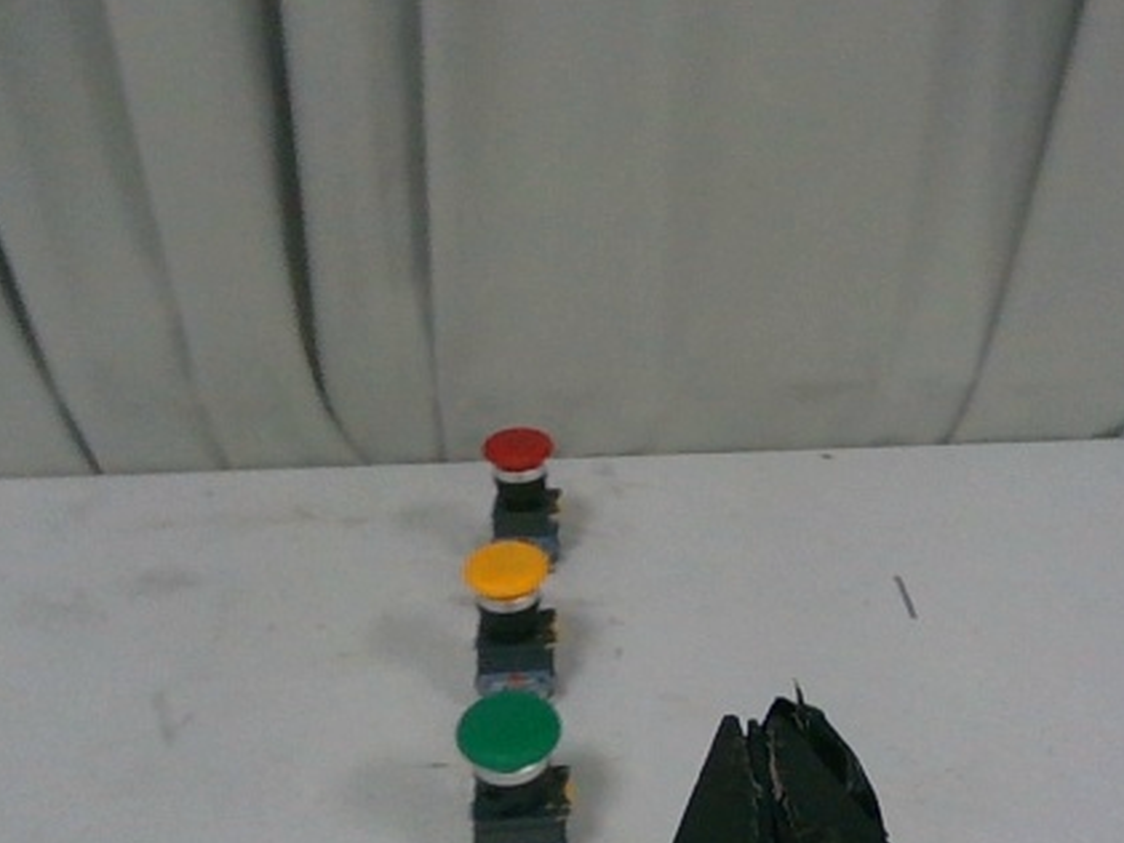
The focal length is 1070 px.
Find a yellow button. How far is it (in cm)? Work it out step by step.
Location: (503, 572)
Endpoints: (465, 570), (548, 570)
Size in pixels = 548 − 465 = 83 px
Real size ≈ 3.6 cm
Depth = focal length × real size ÷ size in pixels = 1070 × 3.6 ÷ 83 = 46.4 cm
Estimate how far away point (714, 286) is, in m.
0.624
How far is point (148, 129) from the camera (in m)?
0.550
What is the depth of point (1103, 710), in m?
0.499
